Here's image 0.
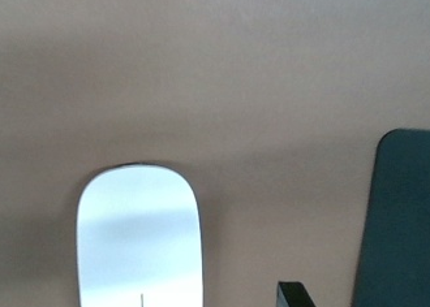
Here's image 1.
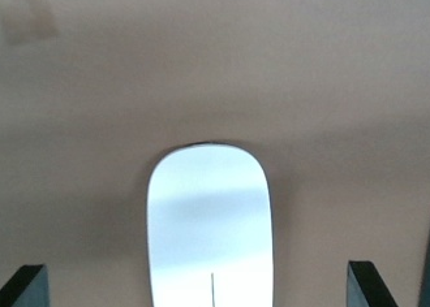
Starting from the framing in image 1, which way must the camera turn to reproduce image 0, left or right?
right

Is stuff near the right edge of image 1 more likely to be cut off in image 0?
no

